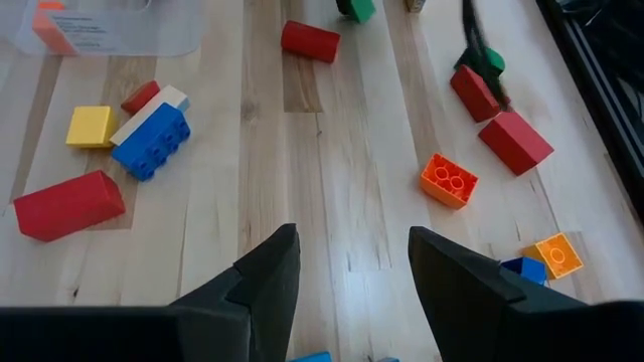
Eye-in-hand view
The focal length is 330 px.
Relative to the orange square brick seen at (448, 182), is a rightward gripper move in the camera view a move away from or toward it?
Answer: toward
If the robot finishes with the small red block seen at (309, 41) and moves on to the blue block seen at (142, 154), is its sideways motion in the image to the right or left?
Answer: left
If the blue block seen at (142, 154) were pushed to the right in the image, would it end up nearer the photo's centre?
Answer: yes
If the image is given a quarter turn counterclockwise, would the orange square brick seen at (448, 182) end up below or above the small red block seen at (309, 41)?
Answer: above
